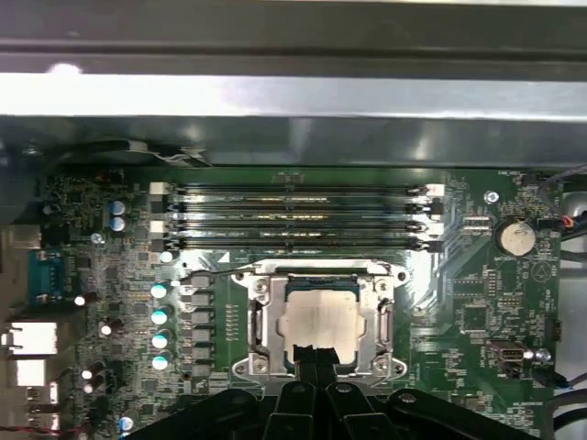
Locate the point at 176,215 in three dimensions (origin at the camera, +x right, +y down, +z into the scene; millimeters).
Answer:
(-66, -5, 203)

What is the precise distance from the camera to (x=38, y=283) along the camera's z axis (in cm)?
20.3

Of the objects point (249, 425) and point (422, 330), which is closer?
point (249, 425)

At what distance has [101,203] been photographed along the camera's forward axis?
212 mm

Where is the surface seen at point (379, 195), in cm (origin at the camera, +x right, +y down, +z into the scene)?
(5.0, -1.7, 21.2)

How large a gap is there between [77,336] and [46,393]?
3.4cm

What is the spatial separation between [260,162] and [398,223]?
87mm

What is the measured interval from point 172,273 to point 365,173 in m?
0.128

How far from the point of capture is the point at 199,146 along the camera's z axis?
0.171m

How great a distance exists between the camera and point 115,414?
0.217 metres

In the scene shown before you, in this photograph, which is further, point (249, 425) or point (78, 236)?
point (78, 236)

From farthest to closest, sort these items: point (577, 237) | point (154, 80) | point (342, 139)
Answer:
point (577, 237) → point (342, 139) → point (154, 80)

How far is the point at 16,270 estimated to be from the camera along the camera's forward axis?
0.192 meters

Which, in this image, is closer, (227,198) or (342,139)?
(342,139)

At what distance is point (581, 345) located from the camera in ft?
0.772

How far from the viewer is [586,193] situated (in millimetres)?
232

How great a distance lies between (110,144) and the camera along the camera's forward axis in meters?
0.156

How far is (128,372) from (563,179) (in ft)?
0.940

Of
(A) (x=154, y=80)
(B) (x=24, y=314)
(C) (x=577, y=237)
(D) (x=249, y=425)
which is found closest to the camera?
(A) (x=154, y=80)

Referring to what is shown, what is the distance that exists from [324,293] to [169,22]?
170 millimetres

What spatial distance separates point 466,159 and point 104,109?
170 millimetres

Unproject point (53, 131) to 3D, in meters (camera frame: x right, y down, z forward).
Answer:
(-0.089, -0.035, 0.134)

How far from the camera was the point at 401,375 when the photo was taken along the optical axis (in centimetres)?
21.9
